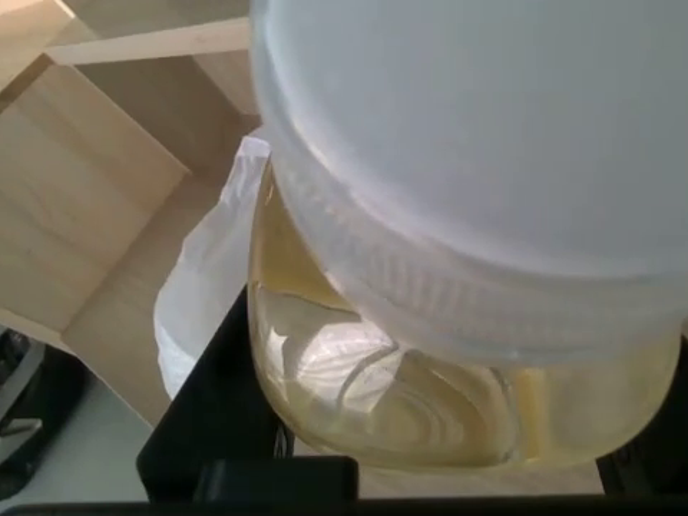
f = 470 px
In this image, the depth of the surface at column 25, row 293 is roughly 703 mm.
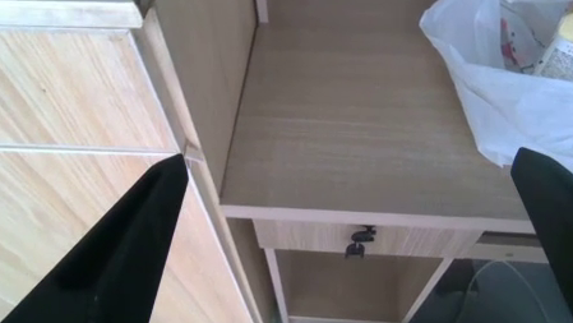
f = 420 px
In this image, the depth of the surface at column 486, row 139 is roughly 459 mm.
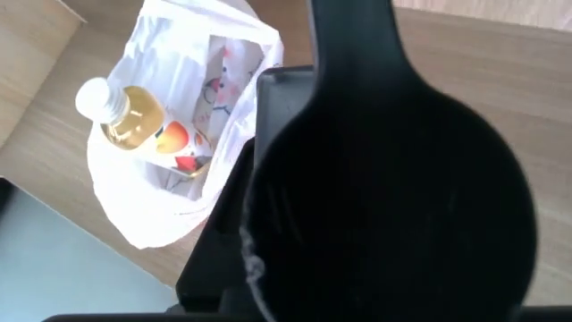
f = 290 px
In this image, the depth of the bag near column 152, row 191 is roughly 352 mm.
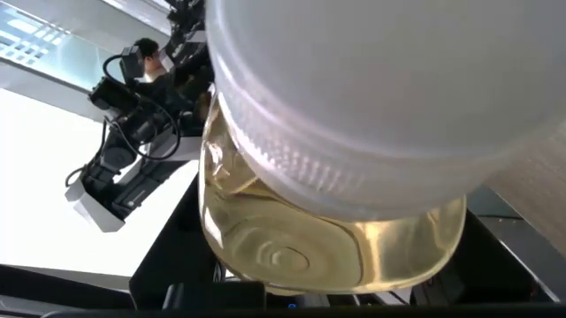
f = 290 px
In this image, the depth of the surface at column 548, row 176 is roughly 321 mm.
